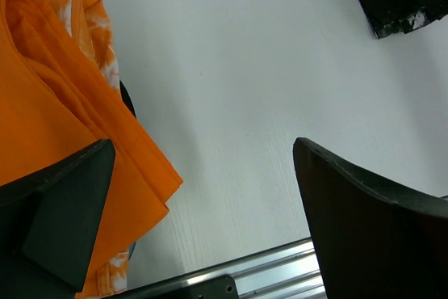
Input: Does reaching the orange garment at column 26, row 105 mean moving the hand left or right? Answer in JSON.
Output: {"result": "left"}
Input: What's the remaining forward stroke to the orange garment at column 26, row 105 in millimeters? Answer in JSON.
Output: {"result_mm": 89}
